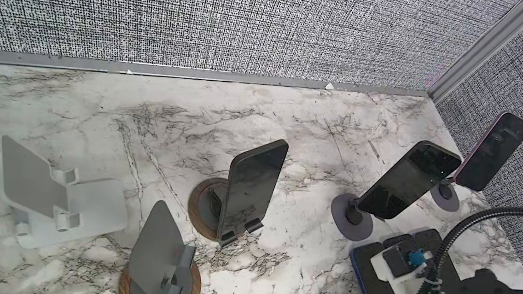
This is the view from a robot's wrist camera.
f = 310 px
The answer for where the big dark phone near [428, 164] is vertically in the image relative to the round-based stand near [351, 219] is up.
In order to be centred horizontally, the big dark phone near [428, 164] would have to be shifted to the left.
